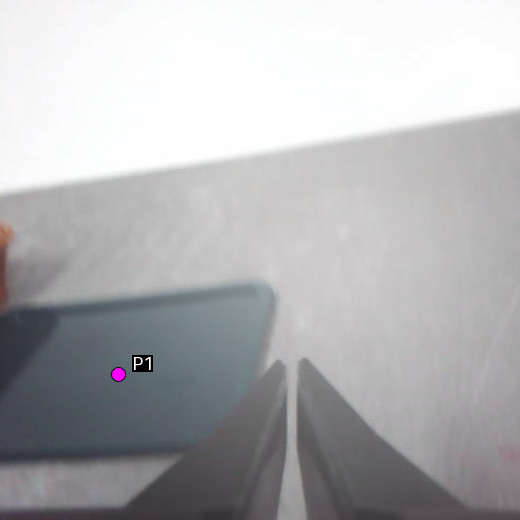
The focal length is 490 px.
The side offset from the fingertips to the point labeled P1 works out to 12.3 cm to the left.
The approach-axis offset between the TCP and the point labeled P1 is 19.3 cm.
